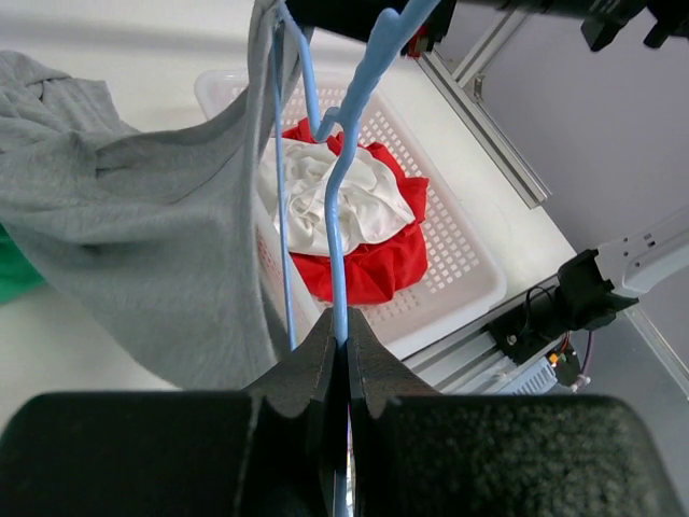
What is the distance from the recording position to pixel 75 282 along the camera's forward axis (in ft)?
0.899

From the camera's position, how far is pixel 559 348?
638 mm

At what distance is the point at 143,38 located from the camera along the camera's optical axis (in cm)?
56.9

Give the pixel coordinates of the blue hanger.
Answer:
(333, 205)

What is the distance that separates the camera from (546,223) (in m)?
0.815

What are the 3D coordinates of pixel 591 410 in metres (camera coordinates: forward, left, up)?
(0.033, -0.019, -0.012)

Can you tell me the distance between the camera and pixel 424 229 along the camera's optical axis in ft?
1.798

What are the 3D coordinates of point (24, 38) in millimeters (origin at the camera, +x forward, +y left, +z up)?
(482, 372, 261)

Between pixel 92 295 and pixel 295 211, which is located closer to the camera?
pixel 92 295

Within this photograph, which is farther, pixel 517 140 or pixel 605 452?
pixel 517 140

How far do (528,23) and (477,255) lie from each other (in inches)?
23.00

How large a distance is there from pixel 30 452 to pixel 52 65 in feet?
1.971

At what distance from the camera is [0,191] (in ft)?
0.941

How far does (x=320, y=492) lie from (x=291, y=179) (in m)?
0.386

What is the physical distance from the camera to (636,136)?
73.0 cm

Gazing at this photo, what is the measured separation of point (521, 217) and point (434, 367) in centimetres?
41.0

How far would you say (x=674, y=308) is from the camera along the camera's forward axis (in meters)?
0.757

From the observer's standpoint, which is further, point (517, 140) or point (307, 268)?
point (517, 140)
